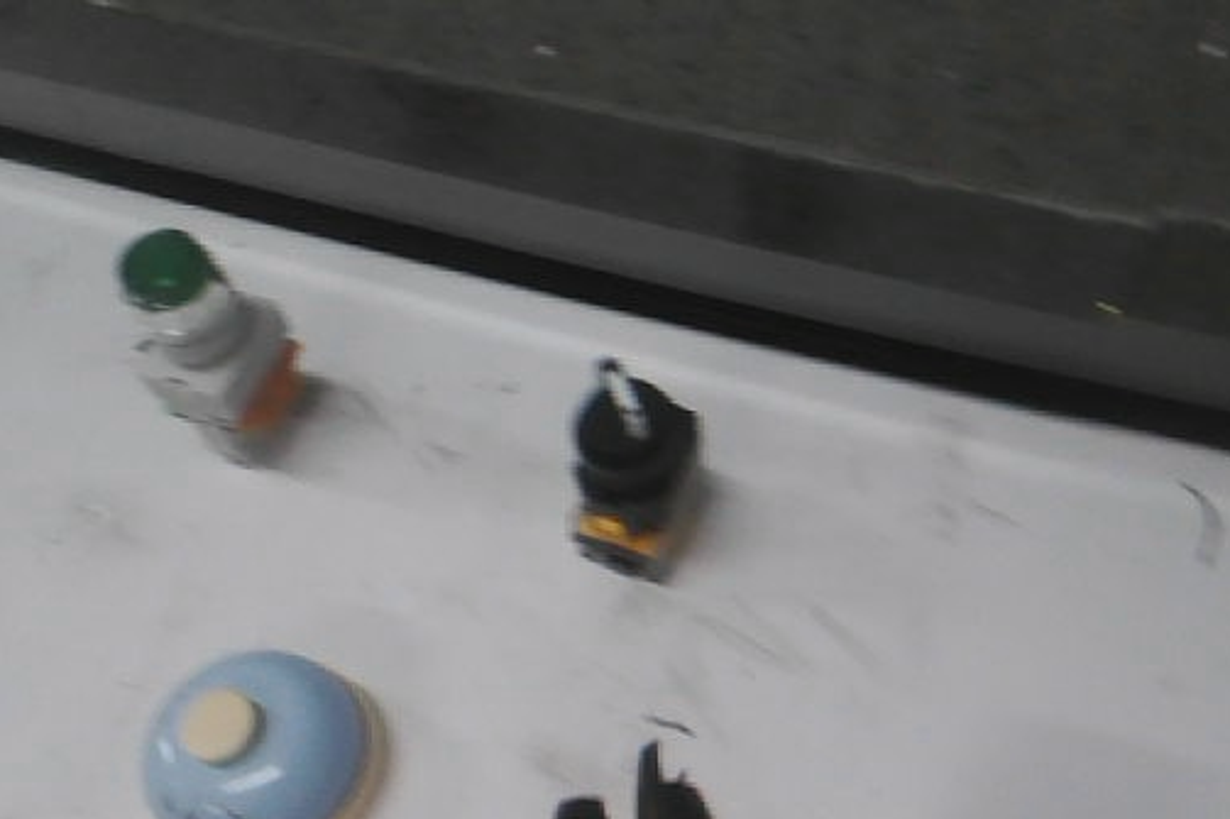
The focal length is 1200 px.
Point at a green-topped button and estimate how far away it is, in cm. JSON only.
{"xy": [165, 270], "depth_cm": 32.5}
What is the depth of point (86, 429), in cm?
40.5
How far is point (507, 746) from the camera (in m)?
0.34
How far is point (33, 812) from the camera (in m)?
0.34
